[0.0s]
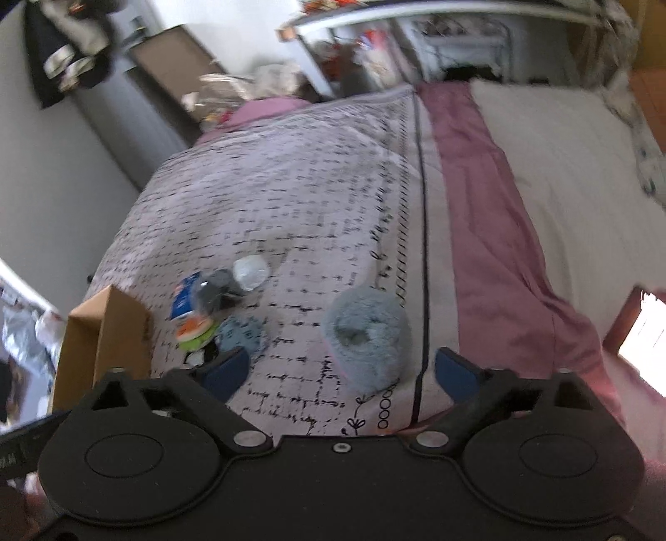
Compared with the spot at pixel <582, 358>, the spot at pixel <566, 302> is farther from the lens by 4 cm.
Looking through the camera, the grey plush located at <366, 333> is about 25 cm away.
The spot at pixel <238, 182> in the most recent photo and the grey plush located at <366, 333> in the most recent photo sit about 44 cm from each other.
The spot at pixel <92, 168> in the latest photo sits 122 cm from the camera.
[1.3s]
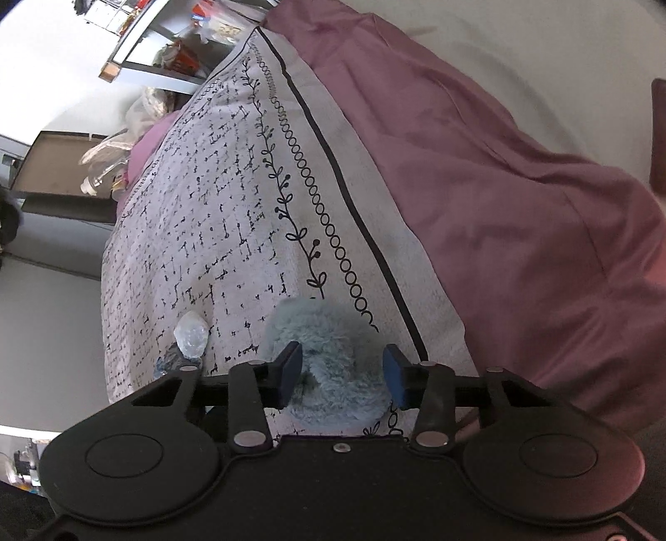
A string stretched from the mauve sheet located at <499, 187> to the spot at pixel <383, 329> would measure 12 cm.
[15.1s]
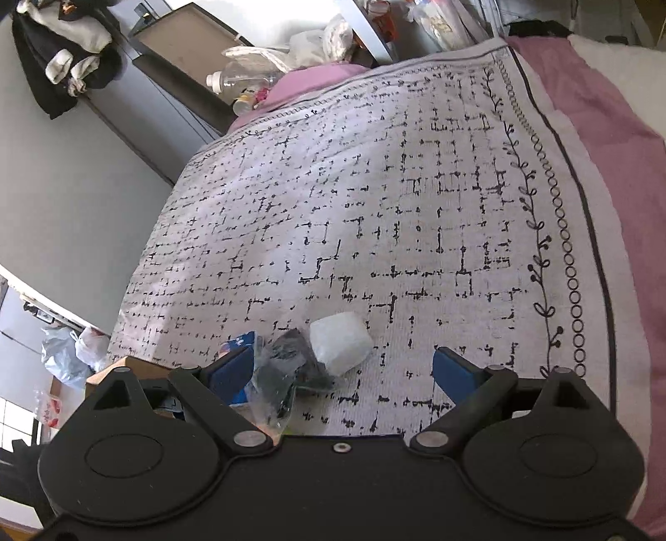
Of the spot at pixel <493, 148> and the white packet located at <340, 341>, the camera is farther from the spot at pixel <493, 148>.
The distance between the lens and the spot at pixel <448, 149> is 30 cm.
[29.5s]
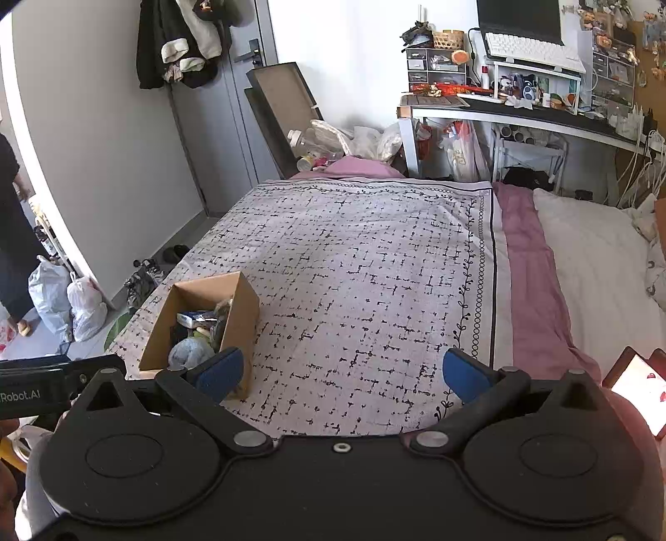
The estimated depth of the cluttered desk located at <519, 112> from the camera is 71 cm.
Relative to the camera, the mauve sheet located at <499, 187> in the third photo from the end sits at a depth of 14 cm.
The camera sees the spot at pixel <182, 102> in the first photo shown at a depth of 80 cm.
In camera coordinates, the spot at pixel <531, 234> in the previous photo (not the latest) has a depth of 22 cm.
